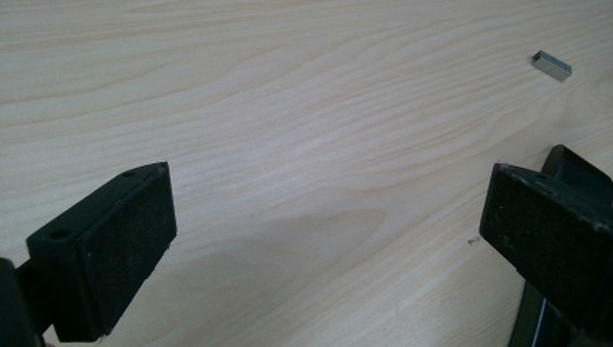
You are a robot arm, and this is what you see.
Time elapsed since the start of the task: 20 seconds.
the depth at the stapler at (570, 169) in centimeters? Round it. ~23 cm
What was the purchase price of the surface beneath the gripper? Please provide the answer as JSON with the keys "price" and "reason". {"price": null, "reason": "The purchase price cannot be determined from the photo."}
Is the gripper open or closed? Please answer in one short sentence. The gripper is open.
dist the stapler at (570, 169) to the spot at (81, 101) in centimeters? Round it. ~33 cm
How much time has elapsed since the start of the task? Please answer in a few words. 20 seconds.
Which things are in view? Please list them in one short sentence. In view are two black gripper fingers, a pale wood-grain surface, a small grey metallic block, and a partly hidden black object at the right.
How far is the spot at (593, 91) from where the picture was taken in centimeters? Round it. ~31 cm
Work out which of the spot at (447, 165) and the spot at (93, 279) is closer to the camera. the spot at (93, 279)
